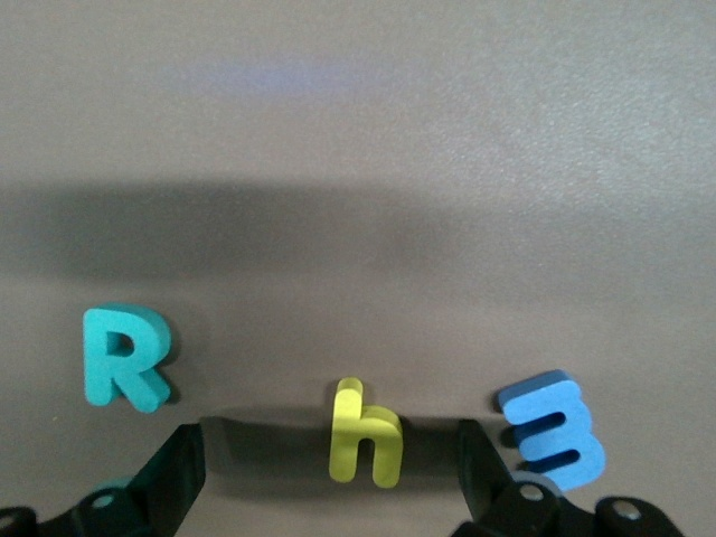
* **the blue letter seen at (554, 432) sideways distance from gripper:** Right by 7 cm.
